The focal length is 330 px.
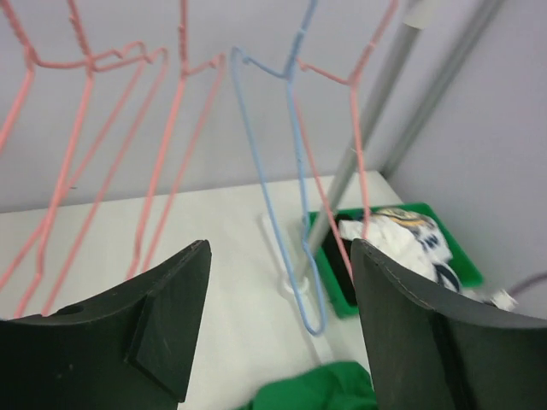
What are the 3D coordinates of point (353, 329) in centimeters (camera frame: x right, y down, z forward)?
(14.9, 24.5, 65.8)

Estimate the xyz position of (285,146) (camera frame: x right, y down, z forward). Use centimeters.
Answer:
(2.0, -14.6, 82.9)

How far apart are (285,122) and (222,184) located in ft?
0.728

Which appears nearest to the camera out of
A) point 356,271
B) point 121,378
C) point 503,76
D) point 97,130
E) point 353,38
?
point 121,378

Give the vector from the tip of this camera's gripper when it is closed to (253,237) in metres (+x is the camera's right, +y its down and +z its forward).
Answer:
(-0.056, 0.052, 0.607)

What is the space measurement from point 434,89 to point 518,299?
544 mm

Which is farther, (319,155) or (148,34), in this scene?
(319,155)

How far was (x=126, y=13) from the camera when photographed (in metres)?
0.490

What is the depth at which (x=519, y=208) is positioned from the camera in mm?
723

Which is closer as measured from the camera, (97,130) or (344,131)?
(97,130)

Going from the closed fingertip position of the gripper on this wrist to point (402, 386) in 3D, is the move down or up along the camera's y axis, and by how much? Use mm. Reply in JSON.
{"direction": "down", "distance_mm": 29}

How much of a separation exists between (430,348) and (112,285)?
64.2 cm

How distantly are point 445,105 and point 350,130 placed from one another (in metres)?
0.249

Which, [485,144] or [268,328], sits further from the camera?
[485,144]

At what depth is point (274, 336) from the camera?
2.010 ft

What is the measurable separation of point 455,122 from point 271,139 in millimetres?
466

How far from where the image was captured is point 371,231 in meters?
0.707

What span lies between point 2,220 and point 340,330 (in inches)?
27.28

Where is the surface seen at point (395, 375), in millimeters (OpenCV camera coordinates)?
(33, 48, 94)

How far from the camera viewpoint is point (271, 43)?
61.2cm

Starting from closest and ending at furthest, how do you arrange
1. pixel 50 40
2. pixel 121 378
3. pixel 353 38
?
1. pixel 121 378
2. pixel 50 40
3. pixel 353 38

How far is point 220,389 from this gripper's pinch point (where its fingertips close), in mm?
482

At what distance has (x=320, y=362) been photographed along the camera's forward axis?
584 mm

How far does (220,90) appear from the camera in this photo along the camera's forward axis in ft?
2.127

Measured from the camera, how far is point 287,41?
0.621 m

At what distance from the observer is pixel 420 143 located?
0.940 meters

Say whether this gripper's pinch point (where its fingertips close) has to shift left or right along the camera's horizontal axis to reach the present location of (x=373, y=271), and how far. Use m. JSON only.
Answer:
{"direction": "right", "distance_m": 0.033}
